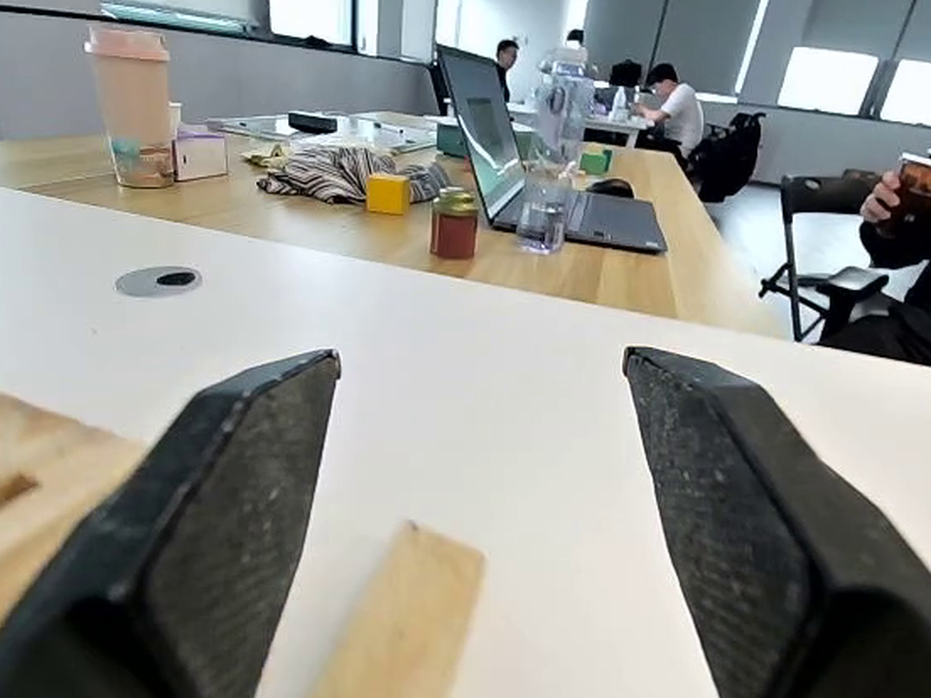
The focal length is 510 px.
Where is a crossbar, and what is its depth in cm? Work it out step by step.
Position in the image: (388, 633)
Edge pixels: (345, 624), (453, 680)
Span in the image = √((453 − 345)² + (680 − 624)²) = 122 px
Actual span ≈ 3.4 cm
Depth = focal length × actual span ÷ span in the image = 510 × 3.4 ÷ 122 = 14.2 cm
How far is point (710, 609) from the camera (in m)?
0.069
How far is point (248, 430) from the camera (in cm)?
6.7
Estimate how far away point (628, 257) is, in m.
0.678
